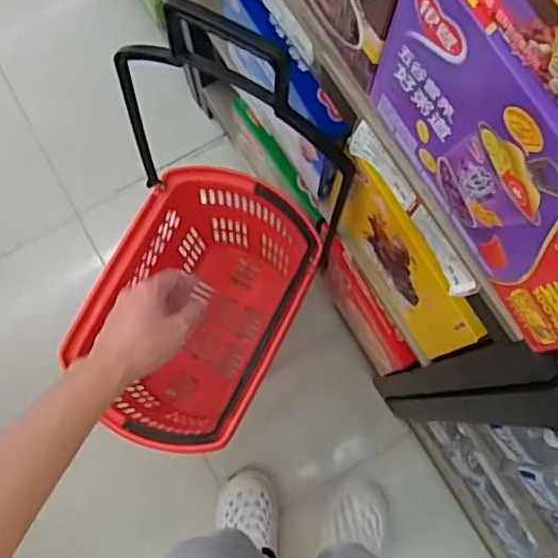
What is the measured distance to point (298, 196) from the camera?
110.8 centimetres

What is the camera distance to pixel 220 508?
4.488ft

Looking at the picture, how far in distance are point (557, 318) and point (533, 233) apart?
75 mm

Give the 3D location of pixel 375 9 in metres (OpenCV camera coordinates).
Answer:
(0.076, -0.215, 0.494)

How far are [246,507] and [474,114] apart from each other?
1.086 meters

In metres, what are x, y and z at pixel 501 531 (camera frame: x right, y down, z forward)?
(0.387, 0.439, 1.111)

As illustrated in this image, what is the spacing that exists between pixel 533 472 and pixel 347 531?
24.29 inches

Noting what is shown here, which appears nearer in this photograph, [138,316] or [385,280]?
[138,316]

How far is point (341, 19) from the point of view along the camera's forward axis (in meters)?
0.560

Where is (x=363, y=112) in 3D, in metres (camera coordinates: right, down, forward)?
(0.080, -0.160, 0.596)

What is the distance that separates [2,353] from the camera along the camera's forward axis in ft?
5.648

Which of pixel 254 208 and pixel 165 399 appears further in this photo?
pixel 165 399

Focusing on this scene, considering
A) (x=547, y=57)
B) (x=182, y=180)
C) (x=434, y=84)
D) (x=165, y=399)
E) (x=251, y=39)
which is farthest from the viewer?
(x=165, y=399)

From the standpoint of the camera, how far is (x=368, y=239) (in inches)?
34.26

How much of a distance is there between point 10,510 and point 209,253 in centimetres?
103.3

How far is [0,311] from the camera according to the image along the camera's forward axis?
5.622 feet

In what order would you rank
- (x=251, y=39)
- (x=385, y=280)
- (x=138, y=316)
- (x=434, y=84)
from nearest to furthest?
(x=434, y=84) < (x=138, y=316) < (x=251, y=39) < (x=385, y=280)

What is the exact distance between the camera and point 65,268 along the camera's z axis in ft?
5.651

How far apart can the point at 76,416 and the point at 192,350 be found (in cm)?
96.4

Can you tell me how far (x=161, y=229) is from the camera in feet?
3.881

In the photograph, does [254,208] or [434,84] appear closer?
[434,84]

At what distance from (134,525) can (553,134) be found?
1.516 meters

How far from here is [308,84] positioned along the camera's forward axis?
2.489 ft
